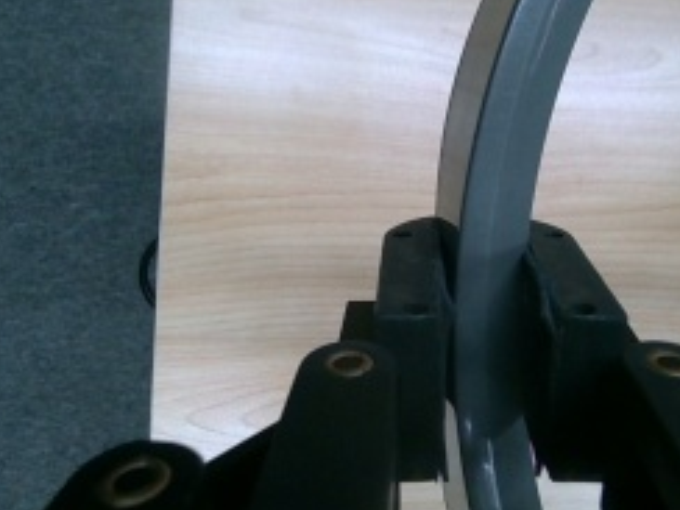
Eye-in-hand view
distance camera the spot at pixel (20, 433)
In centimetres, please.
About 94.3 centimetres
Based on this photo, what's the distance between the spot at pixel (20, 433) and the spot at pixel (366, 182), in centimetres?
About 81.8 centimetres
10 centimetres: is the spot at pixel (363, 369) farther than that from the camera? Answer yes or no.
No
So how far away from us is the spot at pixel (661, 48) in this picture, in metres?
About 0.358 metres
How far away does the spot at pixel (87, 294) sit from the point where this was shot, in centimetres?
About 95.3 centimetres
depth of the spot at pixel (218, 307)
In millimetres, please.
About 341 millimetres
